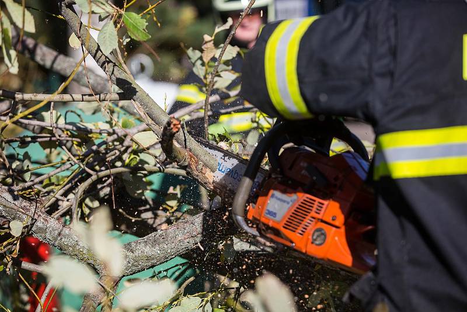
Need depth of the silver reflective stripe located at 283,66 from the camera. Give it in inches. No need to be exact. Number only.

56

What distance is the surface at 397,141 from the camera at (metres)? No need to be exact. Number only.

1.32

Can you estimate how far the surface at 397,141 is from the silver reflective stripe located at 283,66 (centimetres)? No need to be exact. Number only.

29

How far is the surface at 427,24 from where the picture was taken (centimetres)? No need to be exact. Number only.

132

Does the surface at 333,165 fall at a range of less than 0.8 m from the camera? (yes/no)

no

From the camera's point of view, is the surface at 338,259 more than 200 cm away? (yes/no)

no

